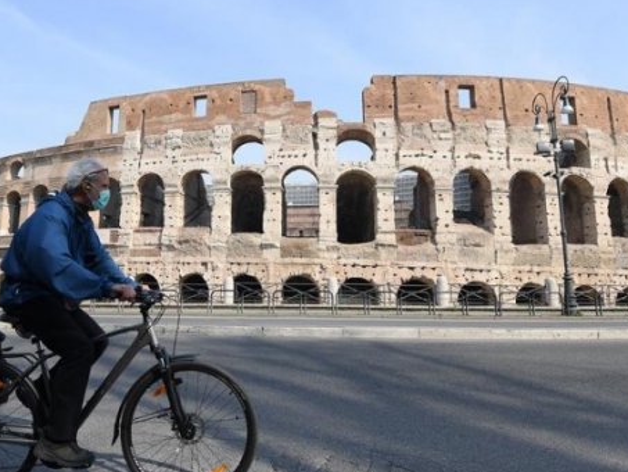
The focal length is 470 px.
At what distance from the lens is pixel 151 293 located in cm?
232

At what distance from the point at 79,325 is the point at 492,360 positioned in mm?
4886

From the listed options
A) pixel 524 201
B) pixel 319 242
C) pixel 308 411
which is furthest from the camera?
pixel 524 201

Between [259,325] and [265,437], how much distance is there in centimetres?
598

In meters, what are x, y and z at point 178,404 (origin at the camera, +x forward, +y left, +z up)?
(2.25, 0.66, -0.82)

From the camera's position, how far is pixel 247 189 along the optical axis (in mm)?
26286

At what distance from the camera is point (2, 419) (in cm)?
224

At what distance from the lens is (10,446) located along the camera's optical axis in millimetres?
2282

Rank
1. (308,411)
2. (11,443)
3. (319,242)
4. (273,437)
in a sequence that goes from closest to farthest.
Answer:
1. (11,443)
2. (273,437)
3. (308,411)
4. (319,242)

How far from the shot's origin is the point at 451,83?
22.2 meters

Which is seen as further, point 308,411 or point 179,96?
point 179,96

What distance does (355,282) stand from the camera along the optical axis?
20632mm

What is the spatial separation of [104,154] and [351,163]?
1204 cm

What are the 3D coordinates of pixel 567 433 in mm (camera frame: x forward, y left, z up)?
(3134, -1677, -1308)

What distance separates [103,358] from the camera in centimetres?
567

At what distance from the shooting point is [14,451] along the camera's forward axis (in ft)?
7.48

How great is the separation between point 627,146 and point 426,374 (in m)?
23.9

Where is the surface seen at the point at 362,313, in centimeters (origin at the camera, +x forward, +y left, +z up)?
(1470, -151, -242)

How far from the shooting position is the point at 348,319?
11.5 meters

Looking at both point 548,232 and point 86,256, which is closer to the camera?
point 86,256

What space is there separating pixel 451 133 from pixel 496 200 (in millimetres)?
3673

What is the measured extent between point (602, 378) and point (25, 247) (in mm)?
5177

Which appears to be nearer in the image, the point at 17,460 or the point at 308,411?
the point at 17,460
